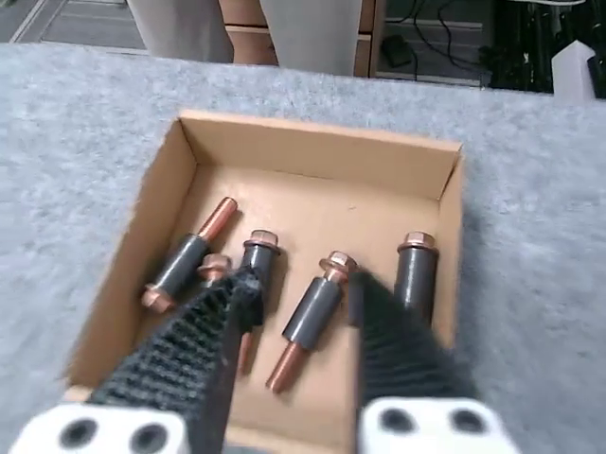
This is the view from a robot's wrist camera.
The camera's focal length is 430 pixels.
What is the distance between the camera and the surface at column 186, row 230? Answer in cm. about 24.8 centimetres
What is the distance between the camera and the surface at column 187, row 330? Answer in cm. about 10.2 centimetres
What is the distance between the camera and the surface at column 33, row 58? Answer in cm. about 33.4 centimetres
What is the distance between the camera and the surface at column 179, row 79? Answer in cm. about 30.8 centimetres
